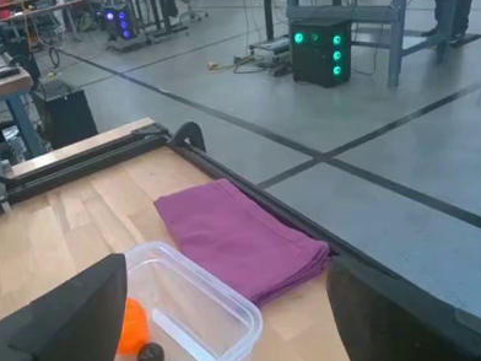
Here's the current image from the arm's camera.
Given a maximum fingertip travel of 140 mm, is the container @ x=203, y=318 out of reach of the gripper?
Yes.
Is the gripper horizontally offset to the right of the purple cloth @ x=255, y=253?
No.
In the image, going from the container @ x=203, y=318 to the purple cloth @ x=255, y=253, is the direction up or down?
Up.
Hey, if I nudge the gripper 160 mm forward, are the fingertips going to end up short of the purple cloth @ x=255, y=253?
Yes.
